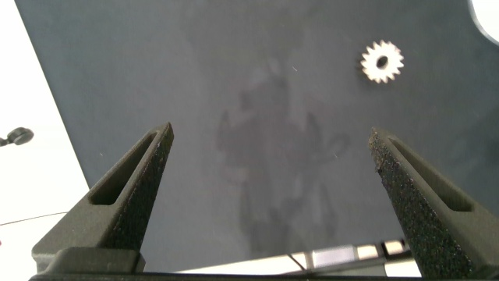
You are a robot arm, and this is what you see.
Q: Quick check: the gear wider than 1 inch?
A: yes
